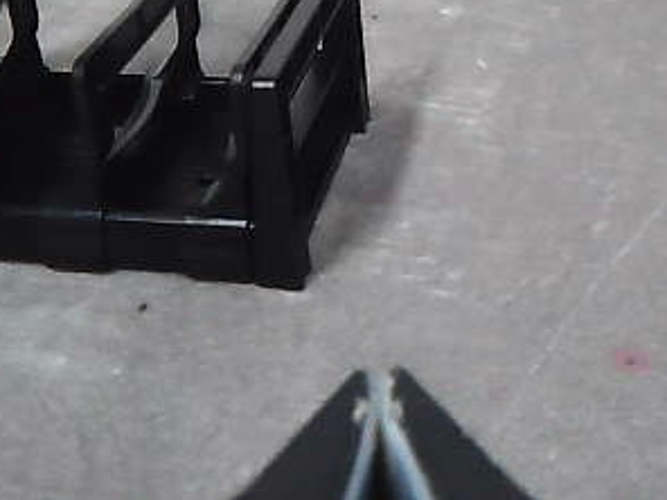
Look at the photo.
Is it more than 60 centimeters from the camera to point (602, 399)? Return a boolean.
False

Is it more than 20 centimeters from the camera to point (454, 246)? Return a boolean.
True

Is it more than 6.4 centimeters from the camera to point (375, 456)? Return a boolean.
True

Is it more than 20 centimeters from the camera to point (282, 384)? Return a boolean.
True

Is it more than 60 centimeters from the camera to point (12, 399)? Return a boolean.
False

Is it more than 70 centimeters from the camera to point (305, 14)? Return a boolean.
False

